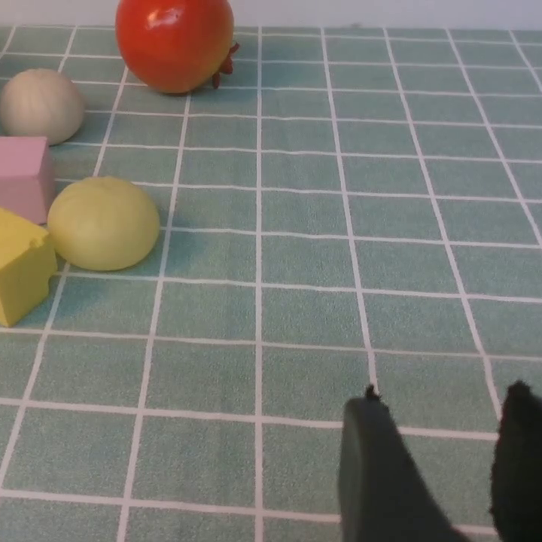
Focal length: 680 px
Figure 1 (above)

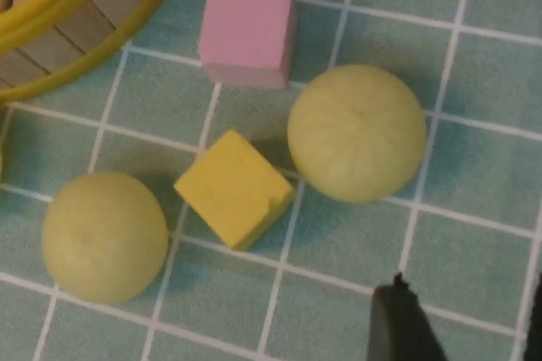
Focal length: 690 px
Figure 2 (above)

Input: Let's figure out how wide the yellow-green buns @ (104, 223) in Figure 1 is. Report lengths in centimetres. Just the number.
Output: 5.5
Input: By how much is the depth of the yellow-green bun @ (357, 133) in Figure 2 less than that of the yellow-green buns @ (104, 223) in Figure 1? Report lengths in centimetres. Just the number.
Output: 5.4
